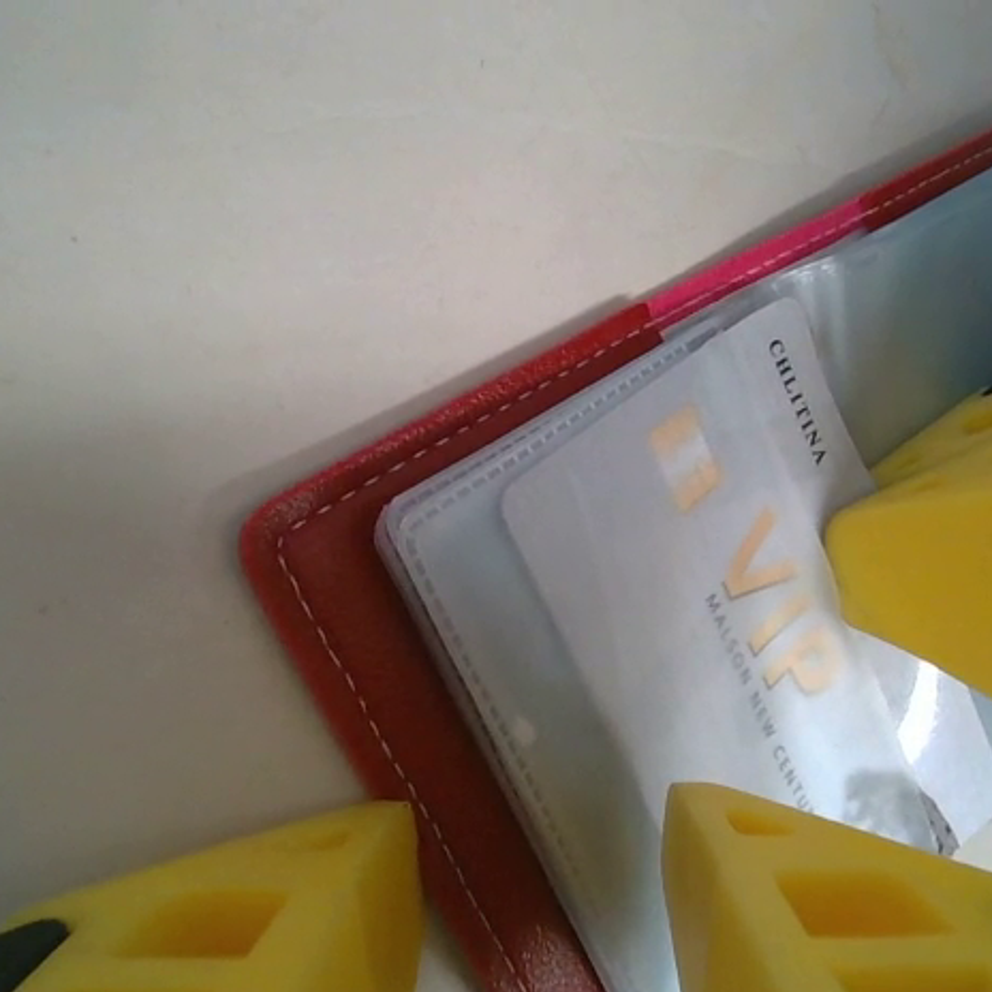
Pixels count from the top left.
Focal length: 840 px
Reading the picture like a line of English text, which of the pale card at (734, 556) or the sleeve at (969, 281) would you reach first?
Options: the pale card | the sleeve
the pale card

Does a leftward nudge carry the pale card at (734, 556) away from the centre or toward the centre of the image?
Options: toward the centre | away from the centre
toward the centre

